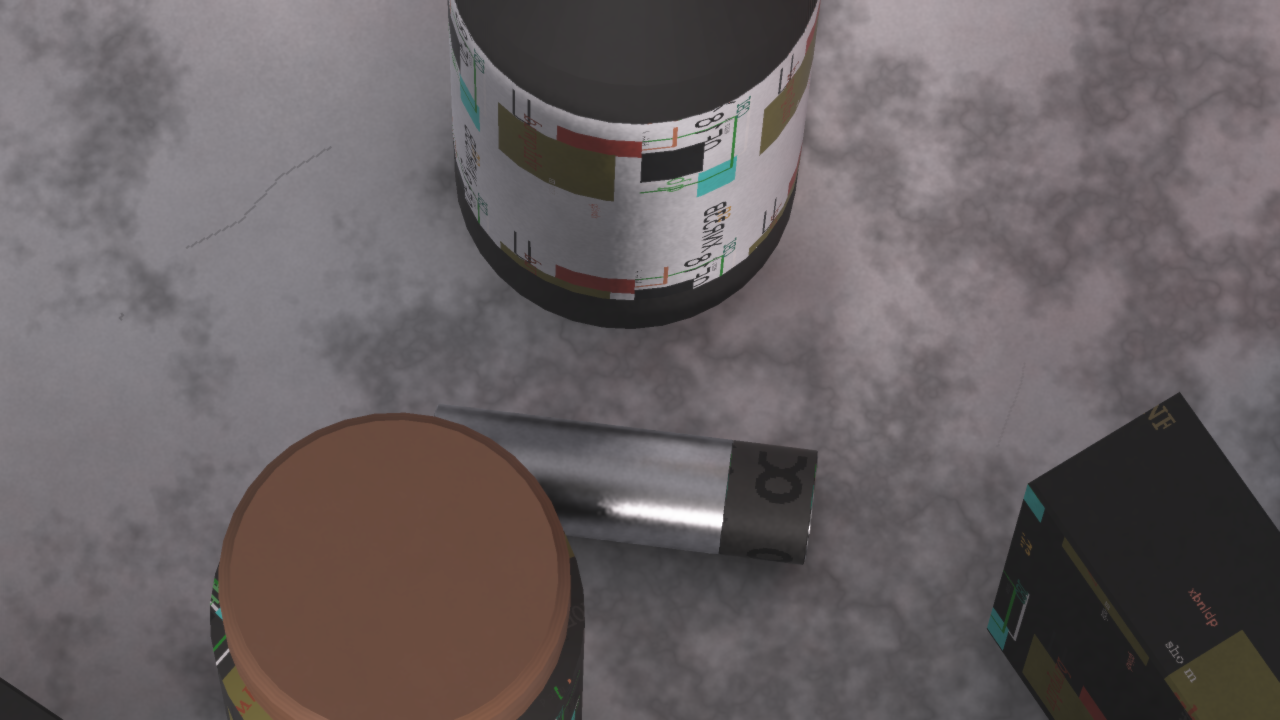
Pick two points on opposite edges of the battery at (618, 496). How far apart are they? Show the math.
True size ≈ 2.1 cm
Opposite edges: (613, 540), (627, 427)
Apparent size = sqrt((627 - 613)^2 + (540 - 427)^2) = 114 px
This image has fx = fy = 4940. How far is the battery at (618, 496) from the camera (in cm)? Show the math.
Distance = focal length * true size / apparent size = 4940 * 2.1 / 114 = 91.0 cm
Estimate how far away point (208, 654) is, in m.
0.90
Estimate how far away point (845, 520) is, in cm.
90.8
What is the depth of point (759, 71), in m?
0.83
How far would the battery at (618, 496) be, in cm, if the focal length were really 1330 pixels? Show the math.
Distance = focal length * true size / apparent size = 1330 * 2.1 / 114 = 24.5 cm
